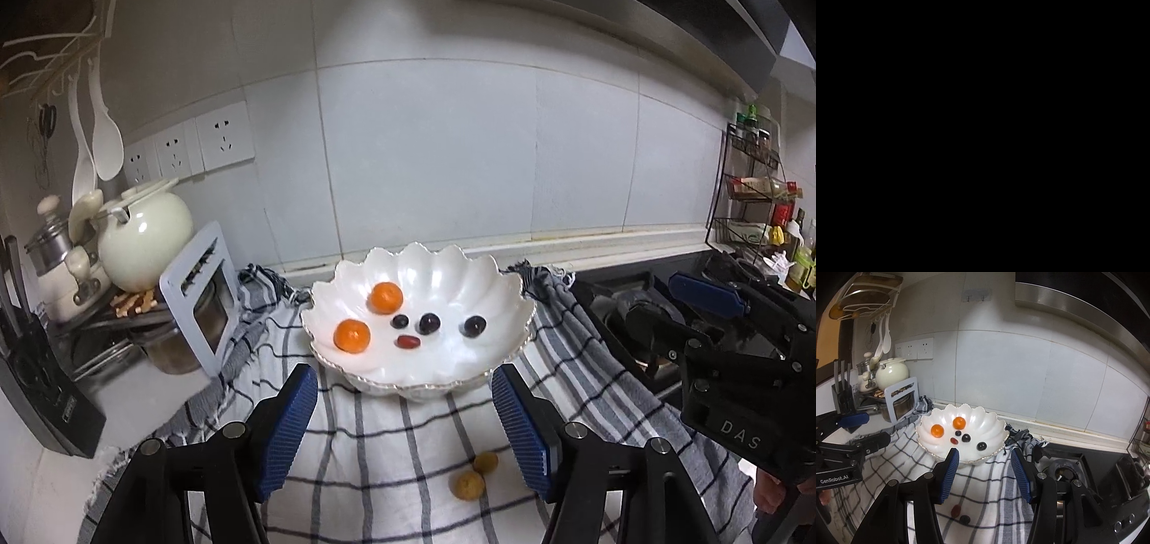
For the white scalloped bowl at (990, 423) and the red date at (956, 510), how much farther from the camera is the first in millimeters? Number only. 257
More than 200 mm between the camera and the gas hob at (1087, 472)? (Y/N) Y
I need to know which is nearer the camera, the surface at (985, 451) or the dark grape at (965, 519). dark grape at (965, 519)
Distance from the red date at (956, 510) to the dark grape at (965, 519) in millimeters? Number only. 26
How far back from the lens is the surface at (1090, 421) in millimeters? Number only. 416
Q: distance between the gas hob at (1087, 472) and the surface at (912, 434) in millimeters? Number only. 591
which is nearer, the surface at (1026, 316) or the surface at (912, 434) surface at (1026, 316)
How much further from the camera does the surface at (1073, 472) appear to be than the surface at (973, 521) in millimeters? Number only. 62
